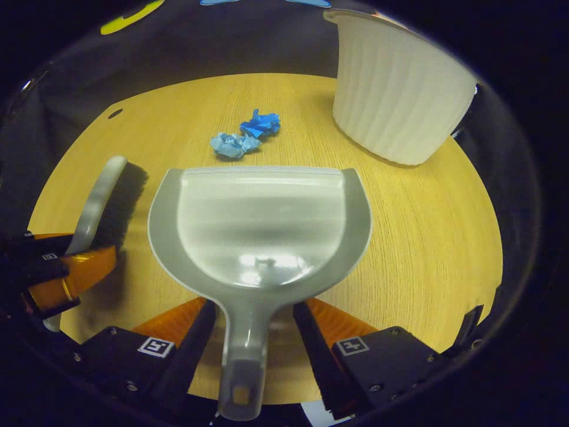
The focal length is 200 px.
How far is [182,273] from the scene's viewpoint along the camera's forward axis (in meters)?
0.12

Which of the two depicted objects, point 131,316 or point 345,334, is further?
point 131,316

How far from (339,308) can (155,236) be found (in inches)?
6.81

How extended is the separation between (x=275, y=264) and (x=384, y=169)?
0.20 meters

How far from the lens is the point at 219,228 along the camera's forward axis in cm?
16.0

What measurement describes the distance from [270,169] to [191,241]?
106 mm

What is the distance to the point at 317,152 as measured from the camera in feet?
0.74

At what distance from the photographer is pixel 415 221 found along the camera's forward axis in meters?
0.19

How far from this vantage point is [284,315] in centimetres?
13.6

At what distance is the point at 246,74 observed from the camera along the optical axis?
0.35 meters

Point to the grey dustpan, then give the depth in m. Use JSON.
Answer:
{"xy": [260, 219], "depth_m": 0.166}

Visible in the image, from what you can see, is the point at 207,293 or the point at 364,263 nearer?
the point at 207,293

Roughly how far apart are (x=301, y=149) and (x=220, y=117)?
14.5 cm

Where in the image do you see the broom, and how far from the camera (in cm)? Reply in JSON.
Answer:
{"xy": [97, 201], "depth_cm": 11.4}

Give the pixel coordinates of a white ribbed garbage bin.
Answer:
(399, 89)

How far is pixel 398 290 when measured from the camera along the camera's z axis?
0.503 feet

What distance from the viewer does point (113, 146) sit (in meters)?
0.22

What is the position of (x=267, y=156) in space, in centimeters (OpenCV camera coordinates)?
(-1.9, -7.7, 21.5)

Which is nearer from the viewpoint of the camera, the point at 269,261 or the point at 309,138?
the point at 269,261

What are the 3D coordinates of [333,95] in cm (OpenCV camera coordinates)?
(11.4, -27.6, 31.3)
